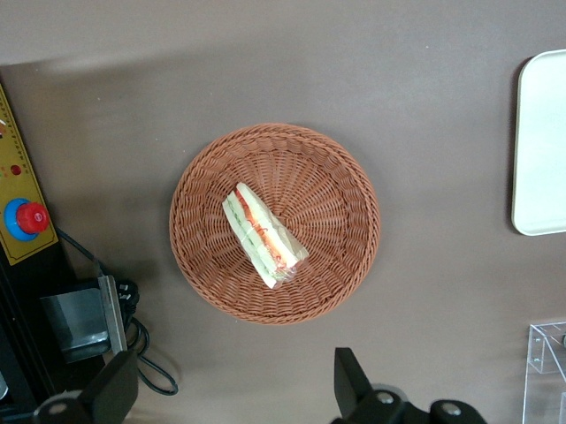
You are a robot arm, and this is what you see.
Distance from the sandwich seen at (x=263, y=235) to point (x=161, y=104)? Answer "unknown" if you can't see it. ~9 inches
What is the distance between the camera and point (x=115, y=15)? ~18 inches
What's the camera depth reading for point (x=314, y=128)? ~20 inches
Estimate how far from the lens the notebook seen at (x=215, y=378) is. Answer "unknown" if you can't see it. unknown
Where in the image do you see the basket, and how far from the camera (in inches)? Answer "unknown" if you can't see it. (x=340, y=264), 21 inches
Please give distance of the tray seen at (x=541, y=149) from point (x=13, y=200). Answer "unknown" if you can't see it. ~29 inches
